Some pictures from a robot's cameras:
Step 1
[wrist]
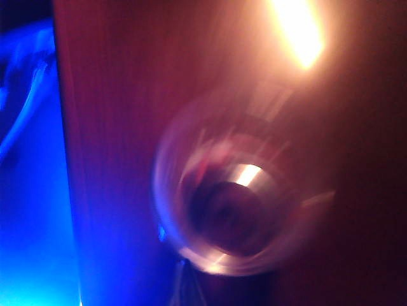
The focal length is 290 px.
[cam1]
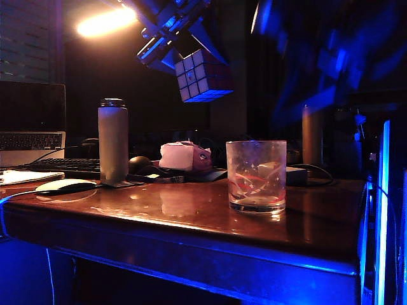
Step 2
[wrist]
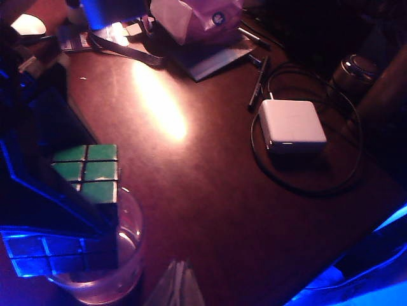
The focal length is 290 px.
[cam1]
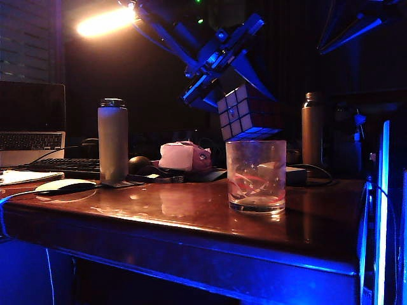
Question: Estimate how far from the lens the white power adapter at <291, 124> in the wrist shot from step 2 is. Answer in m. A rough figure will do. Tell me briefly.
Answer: Maybe 0.40 m.

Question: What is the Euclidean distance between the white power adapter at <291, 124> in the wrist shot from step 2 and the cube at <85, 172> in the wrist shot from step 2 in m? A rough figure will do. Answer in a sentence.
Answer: My estimate is 0.30 m.

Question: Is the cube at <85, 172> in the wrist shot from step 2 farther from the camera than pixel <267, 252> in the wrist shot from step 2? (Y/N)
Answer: N

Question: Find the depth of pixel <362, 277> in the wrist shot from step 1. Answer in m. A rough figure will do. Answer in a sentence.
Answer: Pixel <362, 277> in the wrist shot from step 1 sits about 0.20 m away.

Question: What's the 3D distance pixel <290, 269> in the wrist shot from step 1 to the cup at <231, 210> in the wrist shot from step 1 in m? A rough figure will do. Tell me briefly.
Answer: About 0.06 m.

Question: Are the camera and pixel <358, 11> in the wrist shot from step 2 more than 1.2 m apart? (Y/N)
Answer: N

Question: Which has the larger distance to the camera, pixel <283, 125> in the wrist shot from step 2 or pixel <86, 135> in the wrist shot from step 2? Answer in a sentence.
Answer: Pixel <283, 125> in the wrist shot from step 2 lies farther out.

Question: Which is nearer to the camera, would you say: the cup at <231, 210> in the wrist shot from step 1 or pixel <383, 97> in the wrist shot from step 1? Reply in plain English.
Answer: The cup at <231, 210> in the wrist shot from step 1, by the look of it.

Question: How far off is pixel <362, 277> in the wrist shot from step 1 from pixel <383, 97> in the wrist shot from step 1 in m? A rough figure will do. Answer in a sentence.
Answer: They're about 0.14 m apart.

